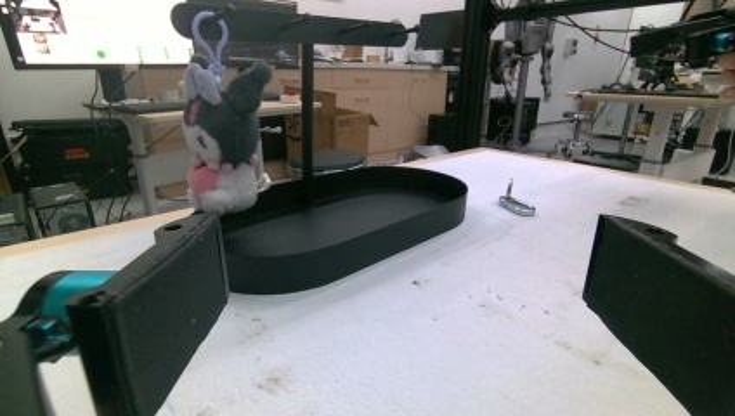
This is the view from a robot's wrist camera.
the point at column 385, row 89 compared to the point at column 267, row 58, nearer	the point at column 267, row 58
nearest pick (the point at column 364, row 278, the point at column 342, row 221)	the point at column 364, row 278
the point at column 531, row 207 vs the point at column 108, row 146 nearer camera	the point at column 531, row 207
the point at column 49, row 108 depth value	7.9 feet
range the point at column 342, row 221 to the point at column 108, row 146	8.3 feet
